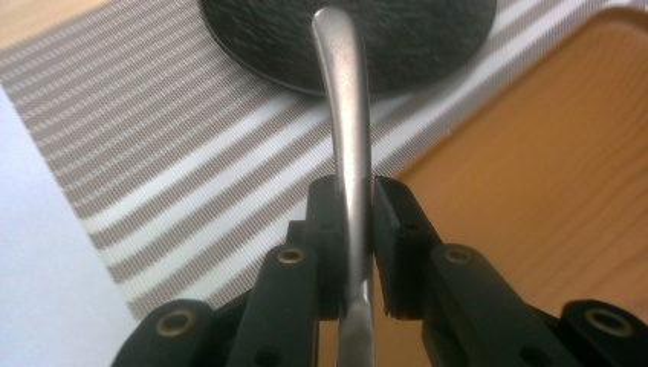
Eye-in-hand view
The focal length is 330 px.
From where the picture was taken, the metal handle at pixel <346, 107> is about ten centimetres away.
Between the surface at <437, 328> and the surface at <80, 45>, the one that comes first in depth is the surface at <437, 328>.
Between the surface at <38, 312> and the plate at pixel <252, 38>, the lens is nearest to the surface at <38, 312>.
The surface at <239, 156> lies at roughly twenty centimetres from the camera.
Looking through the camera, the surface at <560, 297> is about eighteen centimetres away.
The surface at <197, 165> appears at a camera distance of twenty centimetres.
